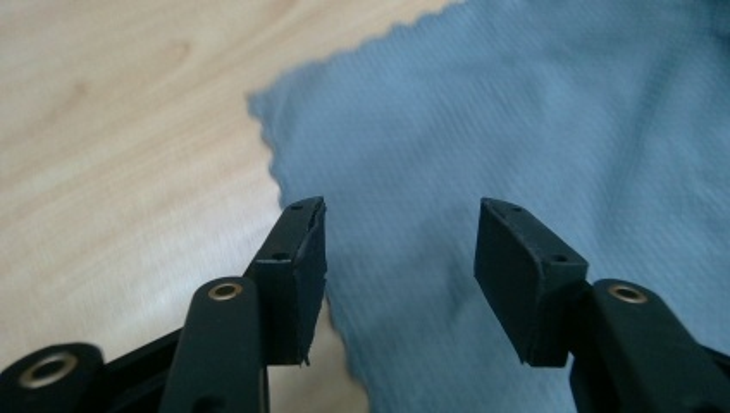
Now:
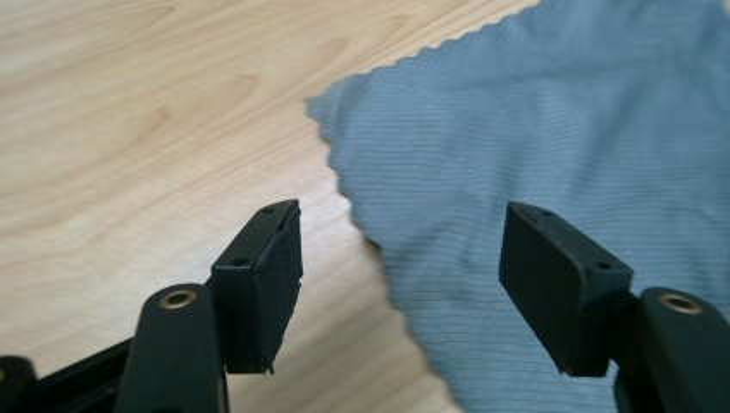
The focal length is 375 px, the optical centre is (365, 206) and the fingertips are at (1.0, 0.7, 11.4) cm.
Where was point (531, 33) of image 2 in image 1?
[531, 0]
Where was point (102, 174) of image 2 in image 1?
[9, 159]
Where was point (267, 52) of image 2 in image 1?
[204, 14]
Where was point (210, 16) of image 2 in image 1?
out of view
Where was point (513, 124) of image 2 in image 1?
[504, 113]
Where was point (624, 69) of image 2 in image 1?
[648, 42]
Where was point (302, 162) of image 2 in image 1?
[233, 144]
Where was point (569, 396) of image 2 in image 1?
out of view
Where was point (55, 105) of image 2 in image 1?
out of view
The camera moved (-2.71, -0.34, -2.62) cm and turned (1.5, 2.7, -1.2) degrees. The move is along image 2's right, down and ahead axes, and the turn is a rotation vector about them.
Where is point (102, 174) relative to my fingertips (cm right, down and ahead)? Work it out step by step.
Match in image 1: (9, 159)
Lens distortion: small
With the camera's turn undone = (9, 159) rotated by (-1.5, -2.7, 1.2) degrees = (-24, 159)
Disparity in x = -24 - 102 = -126 px
Pixels from centre = -24 - 365 = -389 px
Depth = (focal length * move right - pixels from centre * move ahead) / disparity = (375 * (-2.71) - (-389) * (-2.62)) / (-126) = (-1016.25 - 1019.18) / (-126) = -2035.43 / (-126) = 16.2 cm
Right of the camera = (x - centre x) * depth / focal length = (102 - 365) * 16.2 / 375 = -11.4 cm
Down from the camera = (y - centre y) * depth / focal length = (174 - 206) * 16.2 / 375 = -1.4 cm
From the fingertips = (right, down, depth) - fingertips = (-11.4, -1.4, 16.2) - (1.0, 0.7, 11.4) = (-12.4, -2.1, 4.8) cm
Between the fingers? no
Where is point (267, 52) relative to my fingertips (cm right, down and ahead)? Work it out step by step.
Match in image 1: (204, 14)
Lens distortion: small
With the camera's turn undone = (204, 14) rotated by (-1.5, -2.7, 1.2) degrees = (189, 19)
Disparity in x = 189 - 267 = -78 px
Pixels from centre = 189 - 365 = -176 px
Depth = (focal length * move right - pixels from centre * move ahead) / disparity = (375 * (-2.71) - (-176) * (-2.62)) / (-78) = (-1016.25 - 461.12) / (-78) = -1477.37 / (-78) = 18.9 cm
Right of the camera = (x - centre x) * depth / focal length = (267 - 365) * 18.9 / 375 = -4.9 cm
Down from the camera = (y - centre y) * depth / focal length = (52 - 206) * 18.9 / 375 = -7.8 cm
From the fingertips = (right, down, depth) - fingertips = (-4.9, -7.8, 18.9) - (1.0, 0.7, 11.4) = (-5.9, -8.5, 7.5) cm
Between the fingers? no
